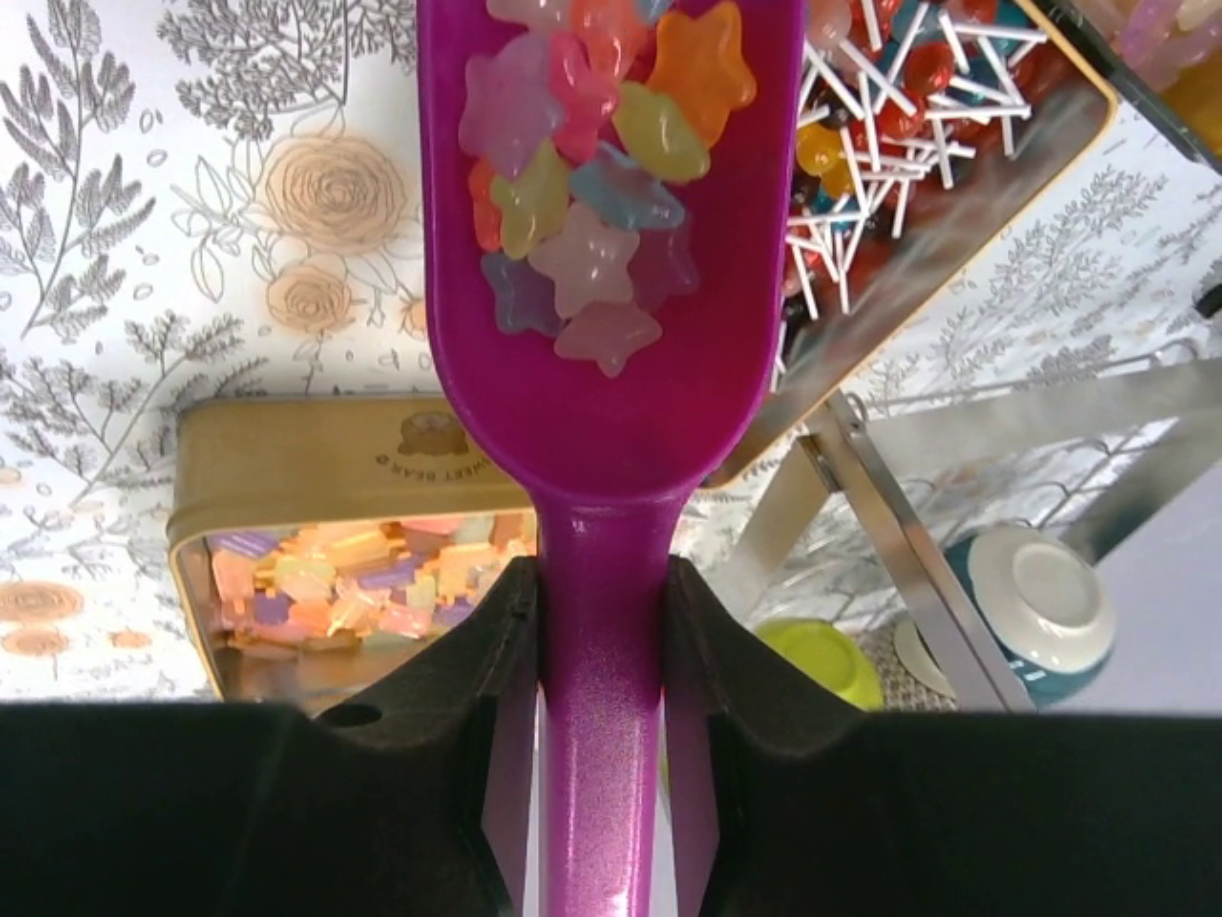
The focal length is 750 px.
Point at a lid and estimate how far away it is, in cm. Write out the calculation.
Position in the image: (816, 648)
Endpoints: (779, 621), (881, 694)
Apparent span = sqrt((881 - 779)^2 + (694 - 621)^2) = 125 px
Real span: about 7.7 cm
Distance = focal length * real span / apparent span = 750 * 7.7 / 125 = 46.2 cm
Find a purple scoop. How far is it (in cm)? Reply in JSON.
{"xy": [608, 453], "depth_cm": 11.9}
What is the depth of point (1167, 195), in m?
0.318
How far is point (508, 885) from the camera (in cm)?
8.8
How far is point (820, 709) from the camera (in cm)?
7.2
